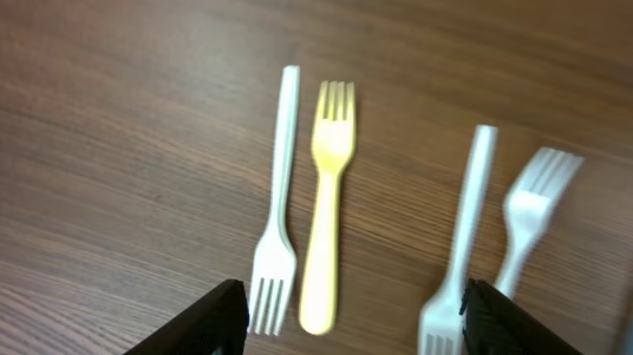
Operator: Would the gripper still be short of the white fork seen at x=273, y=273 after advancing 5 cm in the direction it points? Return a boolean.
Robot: True
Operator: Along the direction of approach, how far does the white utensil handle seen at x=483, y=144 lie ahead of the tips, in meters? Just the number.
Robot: 0.157
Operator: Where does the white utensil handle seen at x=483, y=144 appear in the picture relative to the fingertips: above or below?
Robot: Above
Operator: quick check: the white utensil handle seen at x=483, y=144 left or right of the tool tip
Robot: right
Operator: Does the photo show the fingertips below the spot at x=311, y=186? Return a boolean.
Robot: True
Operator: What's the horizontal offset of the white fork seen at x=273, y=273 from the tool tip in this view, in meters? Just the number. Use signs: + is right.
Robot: -0.056
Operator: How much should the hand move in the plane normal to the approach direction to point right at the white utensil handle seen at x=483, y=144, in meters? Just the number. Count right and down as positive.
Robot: [0.080, 0.026]
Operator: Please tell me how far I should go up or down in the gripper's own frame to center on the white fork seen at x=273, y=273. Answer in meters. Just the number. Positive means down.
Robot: 0.102
